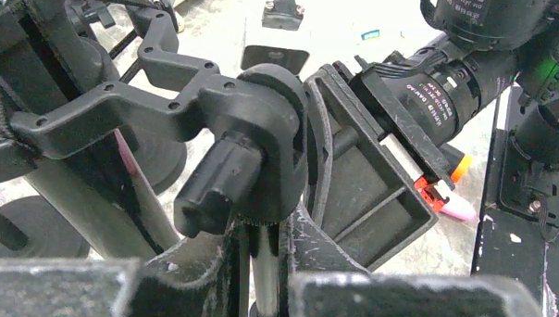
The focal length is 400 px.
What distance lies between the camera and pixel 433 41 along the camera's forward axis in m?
0.253

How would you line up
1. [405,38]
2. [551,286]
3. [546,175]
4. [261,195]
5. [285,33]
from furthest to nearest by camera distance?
[405,38] > [546,175] > [551,286] > [285,33] > [261,195]

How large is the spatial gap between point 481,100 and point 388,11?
43.7cm

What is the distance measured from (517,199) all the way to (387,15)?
13.59 inches

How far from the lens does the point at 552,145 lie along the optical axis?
416 millimetres

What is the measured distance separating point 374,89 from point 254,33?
80 mm

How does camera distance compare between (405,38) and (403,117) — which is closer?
(403,117)

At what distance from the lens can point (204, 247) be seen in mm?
88

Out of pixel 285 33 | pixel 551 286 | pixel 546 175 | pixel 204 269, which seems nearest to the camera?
pixel 204 269

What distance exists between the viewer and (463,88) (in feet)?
0.760

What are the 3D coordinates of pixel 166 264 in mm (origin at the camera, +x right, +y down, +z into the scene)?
(-21, 20, 76)

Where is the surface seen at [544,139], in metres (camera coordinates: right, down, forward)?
(0.284, -0.020, 0.419)

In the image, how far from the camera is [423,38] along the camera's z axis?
0.577 metres

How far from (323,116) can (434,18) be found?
0.312ft

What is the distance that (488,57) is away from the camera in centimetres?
23.8

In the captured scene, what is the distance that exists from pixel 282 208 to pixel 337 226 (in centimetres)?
11.1

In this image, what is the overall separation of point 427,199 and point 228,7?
0.502 m

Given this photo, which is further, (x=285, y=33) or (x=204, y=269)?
(x=285, y=33)

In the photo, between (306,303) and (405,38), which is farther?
(405,38)

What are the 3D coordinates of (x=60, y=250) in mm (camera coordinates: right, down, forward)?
(-198, 83, 366)

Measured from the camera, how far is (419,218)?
20.8 cm

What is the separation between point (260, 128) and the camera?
86 mm

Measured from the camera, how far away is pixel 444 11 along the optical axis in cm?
21.9
